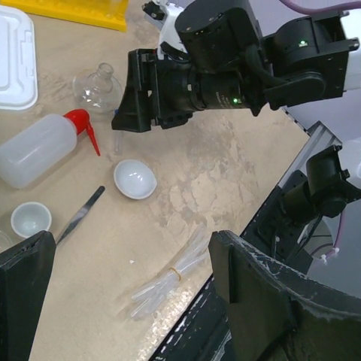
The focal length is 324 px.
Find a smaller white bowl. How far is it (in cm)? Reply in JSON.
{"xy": [31, 218], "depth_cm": 38.4}
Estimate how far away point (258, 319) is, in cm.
9.4
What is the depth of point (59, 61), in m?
0.55
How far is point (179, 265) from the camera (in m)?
0.44
